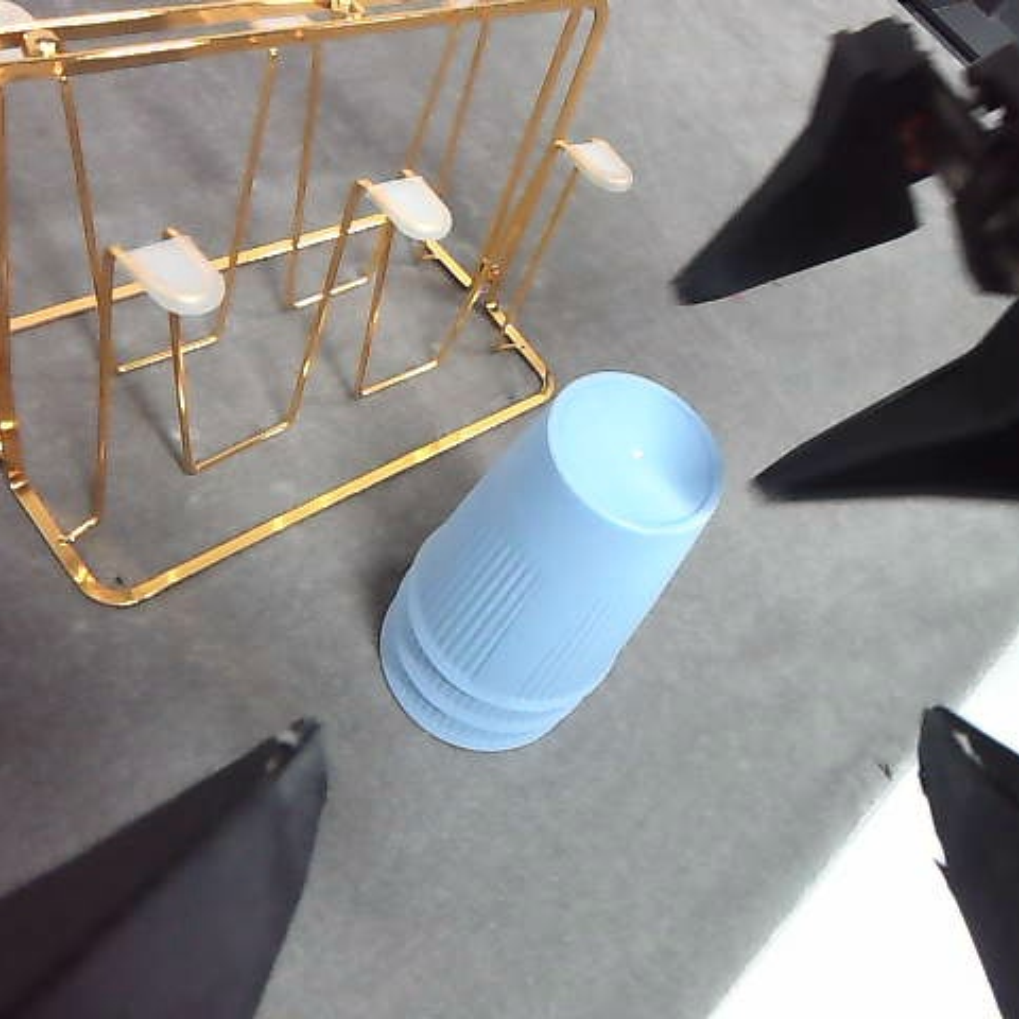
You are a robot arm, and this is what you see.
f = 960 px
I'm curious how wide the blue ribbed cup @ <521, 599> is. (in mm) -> 68 millimetres.
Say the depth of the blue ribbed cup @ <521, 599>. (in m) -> 0.296 metres.
